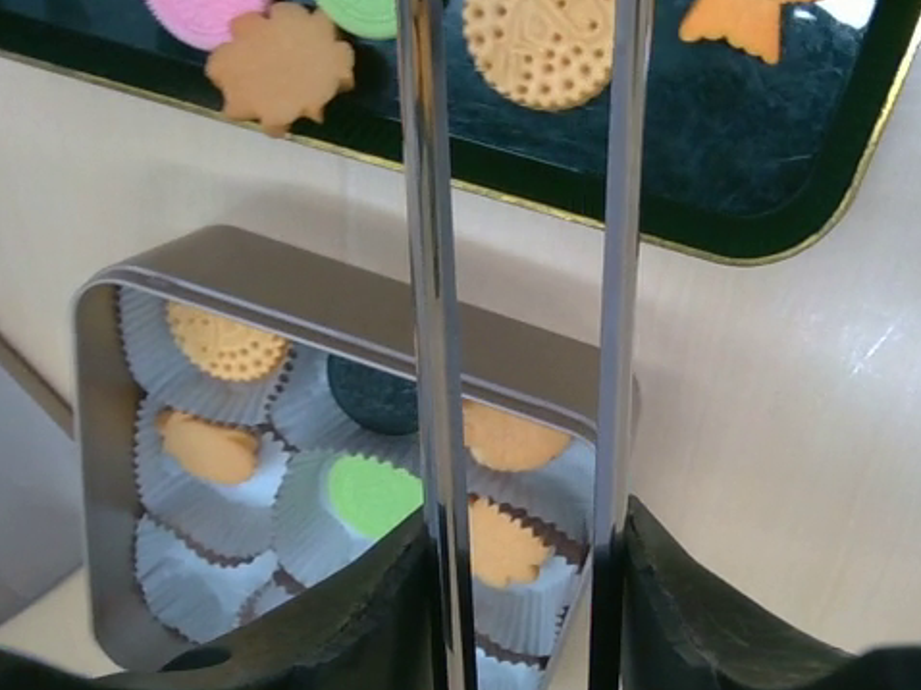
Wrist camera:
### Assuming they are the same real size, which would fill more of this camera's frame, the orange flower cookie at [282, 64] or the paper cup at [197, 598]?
the orange flower cookie

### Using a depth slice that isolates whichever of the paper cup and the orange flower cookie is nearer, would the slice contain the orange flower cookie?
yes

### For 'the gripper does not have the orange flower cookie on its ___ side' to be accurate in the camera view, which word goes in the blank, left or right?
right

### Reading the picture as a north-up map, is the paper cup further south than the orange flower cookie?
yes

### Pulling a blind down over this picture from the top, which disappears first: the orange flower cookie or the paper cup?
the orange flower cookie

